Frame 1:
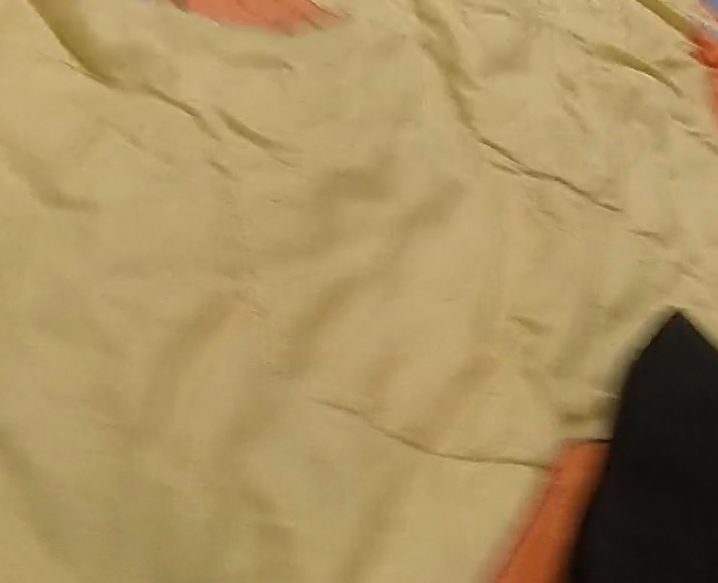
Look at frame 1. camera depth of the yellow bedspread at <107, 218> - 19.4 centimetres.
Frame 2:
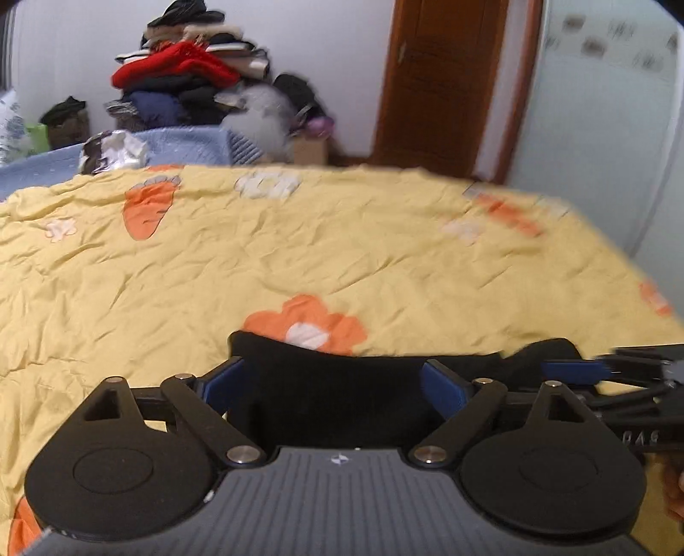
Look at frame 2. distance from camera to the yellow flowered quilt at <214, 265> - 30.4 centimetres.
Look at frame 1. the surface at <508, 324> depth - 23.8 centimetres.
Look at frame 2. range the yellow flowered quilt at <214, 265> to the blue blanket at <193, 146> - 56.6 centimetres.
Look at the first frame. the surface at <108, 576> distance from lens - 14.2 centimetres.
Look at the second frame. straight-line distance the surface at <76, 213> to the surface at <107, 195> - 6.2 centimetres.
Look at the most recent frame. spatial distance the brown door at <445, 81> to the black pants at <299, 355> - 251.7 centimetres.
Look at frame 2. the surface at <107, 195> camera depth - 39.5 centimetres.
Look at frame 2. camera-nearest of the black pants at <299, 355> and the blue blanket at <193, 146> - The black pants.
